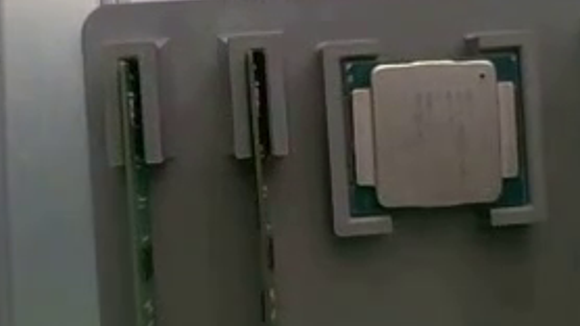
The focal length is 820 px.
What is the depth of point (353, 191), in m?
0.247
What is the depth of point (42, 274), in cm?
25.8
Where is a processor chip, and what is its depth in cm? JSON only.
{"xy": [435, 109], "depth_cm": 24.4}
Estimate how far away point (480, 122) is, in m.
0.244
